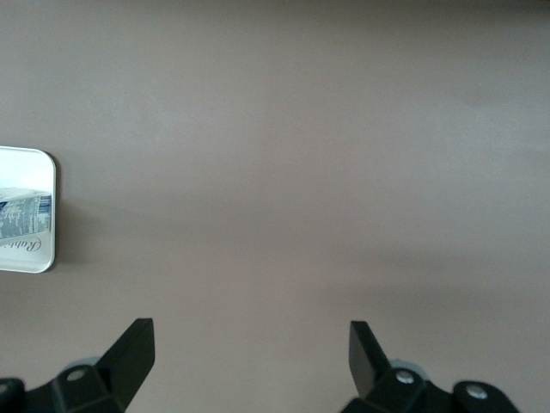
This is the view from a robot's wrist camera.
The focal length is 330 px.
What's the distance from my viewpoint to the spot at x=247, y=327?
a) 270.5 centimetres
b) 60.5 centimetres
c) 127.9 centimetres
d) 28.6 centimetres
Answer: b
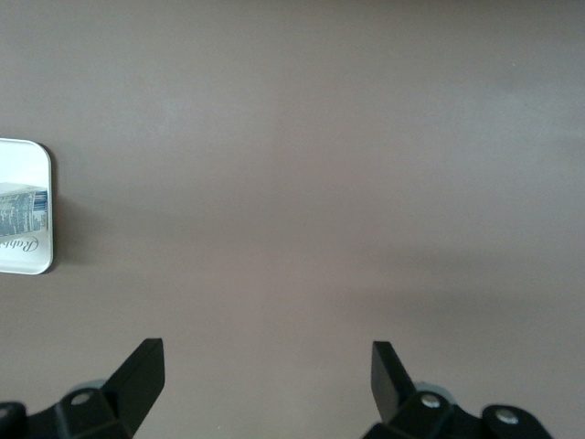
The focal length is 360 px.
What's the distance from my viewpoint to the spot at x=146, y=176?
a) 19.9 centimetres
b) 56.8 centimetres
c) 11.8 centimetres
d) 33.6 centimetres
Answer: b
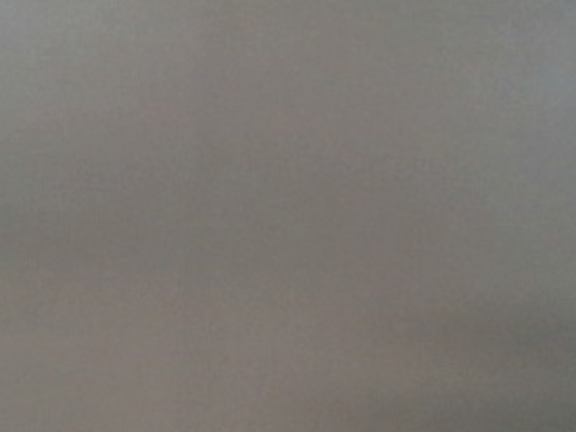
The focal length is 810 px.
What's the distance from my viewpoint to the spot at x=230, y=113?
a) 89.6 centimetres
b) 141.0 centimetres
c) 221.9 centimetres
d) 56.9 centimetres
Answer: d
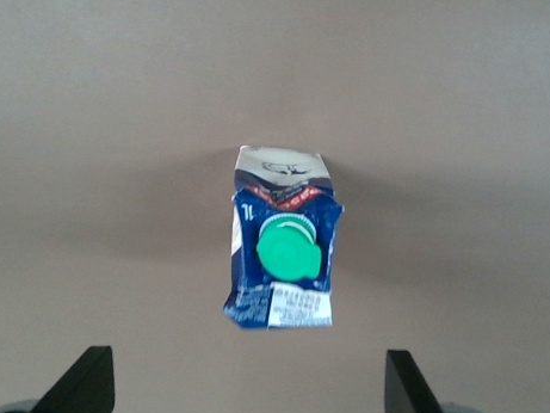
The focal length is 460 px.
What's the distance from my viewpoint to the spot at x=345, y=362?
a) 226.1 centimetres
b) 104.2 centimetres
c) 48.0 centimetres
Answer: c
